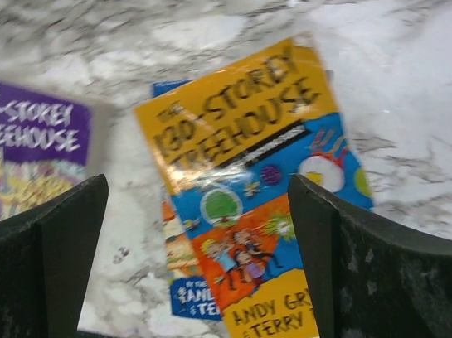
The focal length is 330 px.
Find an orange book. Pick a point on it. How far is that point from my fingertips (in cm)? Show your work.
Where the fingertips would meet: at (196, 184), depth ≈ 14.9 cm
Orange book: at (248, 147), depth ≈ 21.3 cm
Forward = object depth - fingertip depth = 21.3 - 14.9 = 6.4 cm
Right of the fingertips ≈ 3.2 cm
Down from the fingertips ≈ -1.5 cm
Distance = sqrt(forward^2 + right^2 + down^2) = sqrt(6.4^2 + 3.2^2 + (-1.5)^2) = 7.3 cm
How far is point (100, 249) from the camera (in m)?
0.308
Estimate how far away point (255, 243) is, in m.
0.225
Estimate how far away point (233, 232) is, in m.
0.227
